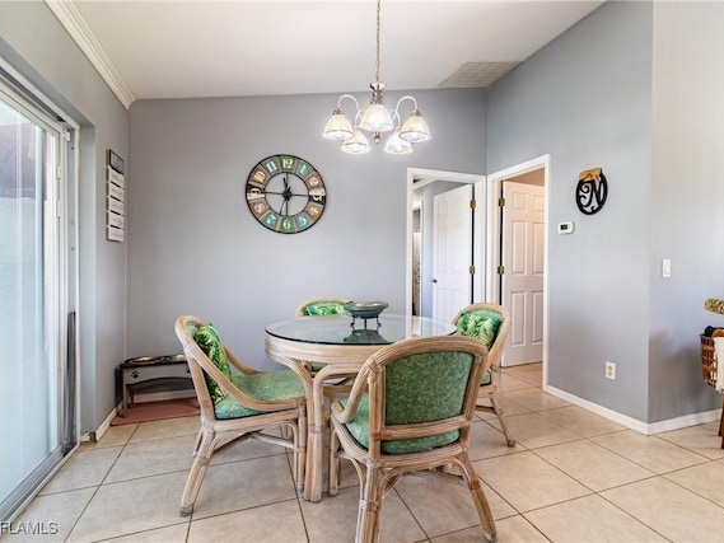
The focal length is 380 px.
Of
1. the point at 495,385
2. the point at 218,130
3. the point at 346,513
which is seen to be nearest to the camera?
the point at 346,513

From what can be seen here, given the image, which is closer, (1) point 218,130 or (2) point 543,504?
(2) point 543,504

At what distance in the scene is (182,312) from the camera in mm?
3276

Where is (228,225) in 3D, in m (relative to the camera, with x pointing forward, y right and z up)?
(3.34, -1.15, 0.40)

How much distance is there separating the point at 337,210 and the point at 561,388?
8.20 ft

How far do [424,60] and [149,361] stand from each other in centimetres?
320

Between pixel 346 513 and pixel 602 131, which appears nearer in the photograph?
pixel 346 513

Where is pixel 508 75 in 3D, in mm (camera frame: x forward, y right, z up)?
(3675, 1439, 1924)

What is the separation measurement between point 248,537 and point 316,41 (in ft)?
9.38

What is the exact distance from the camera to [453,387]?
4.57 ft

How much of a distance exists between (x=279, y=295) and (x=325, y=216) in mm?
833

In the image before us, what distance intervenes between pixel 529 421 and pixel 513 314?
1.61 m

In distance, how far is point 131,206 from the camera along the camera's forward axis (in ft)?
10.3

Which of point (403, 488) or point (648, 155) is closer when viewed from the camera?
point (403, 488)

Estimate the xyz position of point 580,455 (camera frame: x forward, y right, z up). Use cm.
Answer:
(217, 128, -107)

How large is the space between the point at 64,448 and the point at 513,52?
4308 mm

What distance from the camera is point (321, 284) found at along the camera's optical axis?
354cm

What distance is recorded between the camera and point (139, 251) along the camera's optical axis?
125 inches

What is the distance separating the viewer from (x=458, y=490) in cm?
186

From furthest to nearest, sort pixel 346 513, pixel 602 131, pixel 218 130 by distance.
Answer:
pixel 218 130 > pixel 602 131 > pixel 346 513

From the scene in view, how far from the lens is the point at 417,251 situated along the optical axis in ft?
19.6

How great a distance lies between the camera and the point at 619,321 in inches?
104

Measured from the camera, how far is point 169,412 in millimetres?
2895
